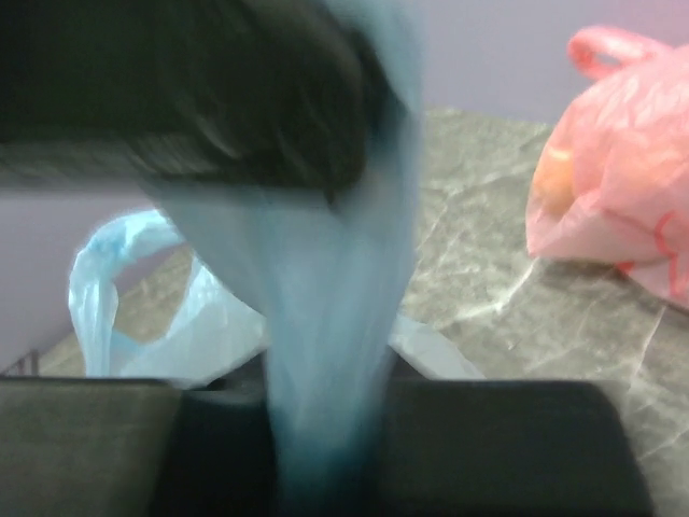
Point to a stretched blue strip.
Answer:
[328,324]

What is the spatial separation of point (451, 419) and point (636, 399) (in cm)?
1.5

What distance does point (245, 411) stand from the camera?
6.0 centimetres

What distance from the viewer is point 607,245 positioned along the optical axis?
0.317 meters

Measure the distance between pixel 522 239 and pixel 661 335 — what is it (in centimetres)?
14.9

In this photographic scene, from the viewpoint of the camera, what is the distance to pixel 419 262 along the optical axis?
45.7 centimetres

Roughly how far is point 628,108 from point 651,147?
33mm

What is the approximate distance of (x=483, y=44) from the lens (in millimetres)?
538

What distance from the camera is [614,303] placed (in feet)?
1.128

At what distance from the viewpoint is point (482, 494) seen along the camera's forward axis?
0.029m

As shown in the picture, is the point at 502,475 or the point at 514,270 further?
the point at 514,270

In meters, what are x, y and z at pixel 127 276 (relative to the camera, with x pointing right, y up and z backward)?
(-0.361, -0.032, -0.675)

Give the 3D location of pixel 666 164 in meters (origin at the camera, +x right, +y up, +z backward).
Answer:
(0.193, 0.057, -0.257)

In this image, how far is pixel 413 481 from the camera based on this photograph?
0.049 metres

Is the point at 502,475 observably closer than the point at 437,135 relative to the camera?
Yes

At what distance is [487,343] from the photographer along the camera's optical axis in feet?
1.187

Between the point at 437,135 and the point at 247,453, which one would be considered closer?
the point at 247,453

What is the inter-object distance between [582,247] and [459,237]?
0.147 m
